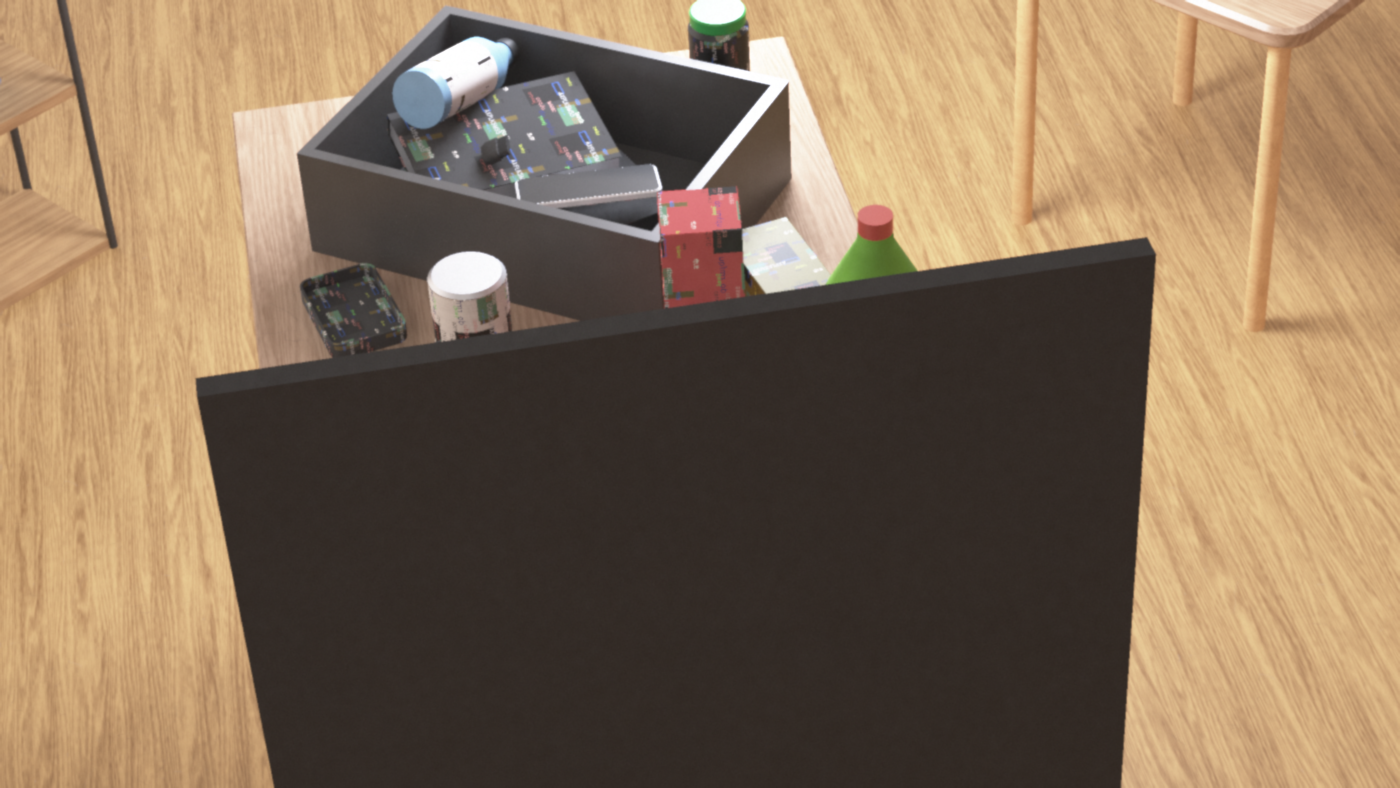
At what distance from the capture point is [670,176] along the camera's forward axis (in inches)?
118.97

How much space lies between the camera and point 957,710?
215.8 cm

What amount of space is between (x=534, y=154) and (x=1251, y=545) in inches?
42.12

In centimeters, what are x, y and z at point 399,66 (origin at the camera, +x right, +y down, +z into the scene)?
(-31.0, -33.8, 299.8)

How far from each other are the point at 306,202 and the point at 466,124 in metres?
0.18

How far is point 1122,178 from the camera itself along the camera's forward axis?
13.335 ft

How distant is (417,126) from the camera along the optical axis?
114.82 inches

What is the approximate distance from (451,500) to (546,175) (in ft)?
3.31

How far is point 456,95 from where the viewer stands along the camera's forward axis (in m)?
2.91

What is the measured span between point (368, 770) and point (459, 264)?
2.494ft

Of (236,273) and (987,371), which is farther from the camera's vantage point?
(236,273)

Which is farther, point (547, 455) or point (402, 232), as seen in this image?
point (402, 232)

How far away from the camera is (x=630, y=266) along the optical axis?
2767 mm

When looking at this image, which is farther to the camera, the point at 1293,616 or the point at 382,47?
the point at 382,47

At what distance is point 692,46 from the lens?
3012 mm

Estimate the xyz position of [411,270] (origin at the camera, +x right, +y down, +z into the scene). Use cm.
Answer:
(-28.9, -12.3, 290.4)

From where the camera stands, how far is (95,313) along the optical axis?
154.60 inches

